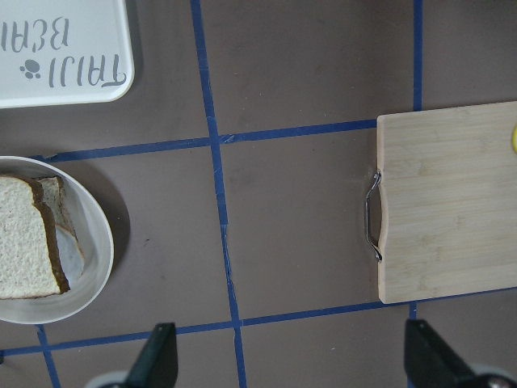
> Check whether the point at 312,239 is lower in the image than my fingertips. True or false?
False.
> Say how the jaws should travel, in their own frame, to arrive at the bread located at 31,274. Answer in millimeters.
You'd move 258 millimeters to the left, 55 millimeters down and 235 millimeters forward.
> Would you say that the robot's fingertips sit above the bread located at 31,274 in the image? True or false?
False.
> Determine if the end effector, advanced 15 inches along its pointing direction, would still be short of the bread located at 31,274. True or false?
False.
